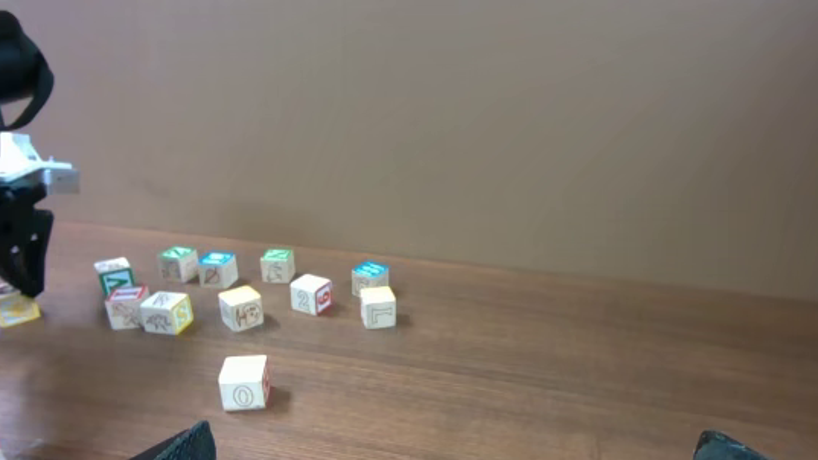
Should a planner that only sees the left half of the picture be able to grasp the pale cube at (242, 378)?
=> Yes.
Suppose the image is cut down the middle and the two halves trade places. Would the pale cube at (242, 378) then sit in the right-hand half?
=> Yes.
